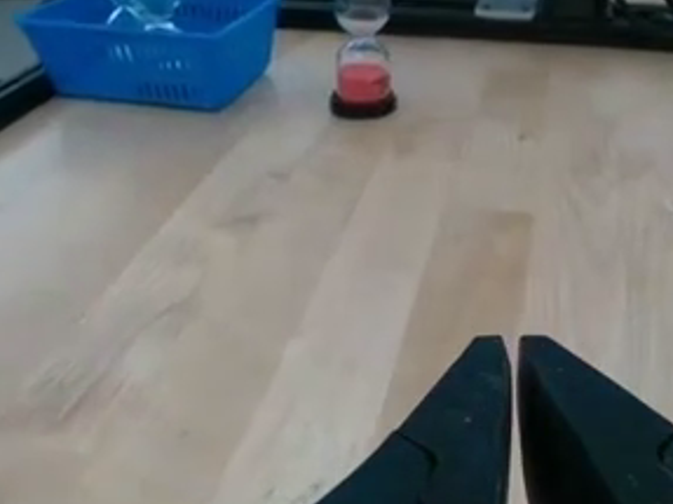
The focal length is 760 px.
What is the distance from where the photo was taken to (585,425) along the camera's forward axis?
74 millimetres

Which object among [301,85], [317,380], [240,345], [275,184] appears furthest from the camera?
[301,85]

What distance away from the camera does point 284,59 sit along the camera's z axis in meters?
0.613

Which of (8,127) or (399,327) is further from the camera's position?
(8,127)

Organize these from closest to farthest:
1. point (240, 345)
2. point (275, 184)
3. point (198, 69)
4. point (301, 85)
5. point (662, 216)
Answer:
1. point (240, 345)
2. point (662, 216)
3. point (275, 184)
4. point (198, 69)
5. point (301, 85)

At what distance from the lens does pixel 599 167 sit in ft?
1.416

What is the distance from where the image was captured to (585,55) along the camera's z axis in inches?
23.21

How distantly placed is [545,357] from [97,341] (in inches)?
10.60

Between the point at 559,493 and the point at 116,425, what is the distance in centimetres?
23.5

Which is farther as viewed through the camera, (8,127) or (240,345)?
(8,127)

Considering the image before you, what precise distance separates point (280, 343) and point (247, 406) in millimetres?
36

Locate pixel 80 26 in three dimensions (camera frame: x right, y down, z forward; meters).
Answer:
(-0.166, -0.148, 0.519)

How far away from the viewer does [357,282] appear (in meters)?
0.353

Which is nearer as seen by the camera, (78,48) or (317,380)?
(317,380)

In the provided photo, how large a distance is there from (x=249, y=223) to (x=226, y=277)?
47 millimetres

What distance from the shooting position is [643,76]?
55.0 centimetres

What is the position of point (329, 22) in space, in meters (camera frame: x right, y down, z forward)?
(-0.005, -0.201, 0.664)

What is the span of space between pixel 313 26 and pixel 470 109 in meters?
0.224

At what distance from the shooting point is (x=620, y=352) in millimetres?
298

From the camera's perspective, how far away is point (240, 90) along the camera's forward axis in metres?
0.548

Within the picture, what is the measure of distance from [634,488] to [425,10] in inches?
24.98

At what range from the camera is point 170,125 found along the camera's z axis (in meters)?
0.516

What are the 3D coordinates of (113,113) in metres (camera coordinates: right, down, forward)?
(-0.149, -0.094, 0.536)
